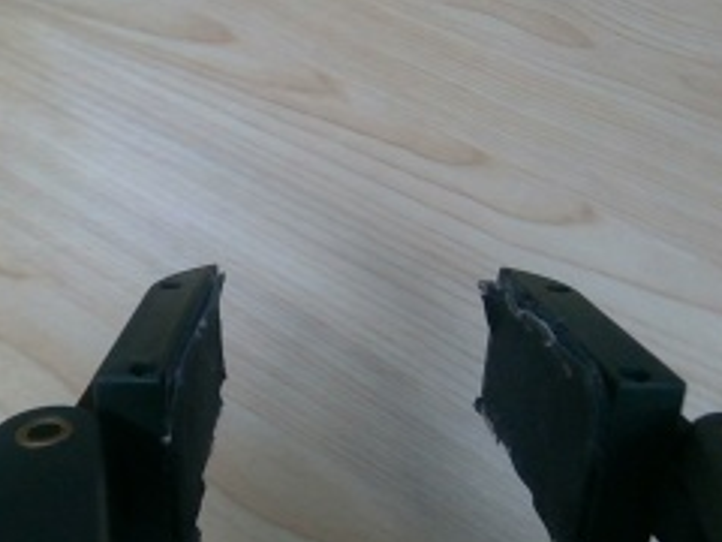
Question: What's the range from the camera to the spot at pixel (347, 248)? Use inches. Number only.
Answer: 6.8

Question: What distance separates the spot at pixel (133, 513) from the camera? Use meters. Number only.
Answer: 0.073

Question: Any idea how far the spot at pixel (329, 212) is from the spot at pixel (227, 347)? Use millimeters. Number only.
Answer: 46

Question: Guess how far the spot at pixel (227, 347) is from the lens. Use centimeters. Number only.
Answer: 15.7

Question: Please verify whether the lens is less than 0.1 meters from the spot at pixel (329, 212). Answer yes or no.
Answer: No.

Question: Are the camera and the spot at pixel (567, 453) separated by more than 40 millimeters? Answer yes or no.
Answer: Yes.

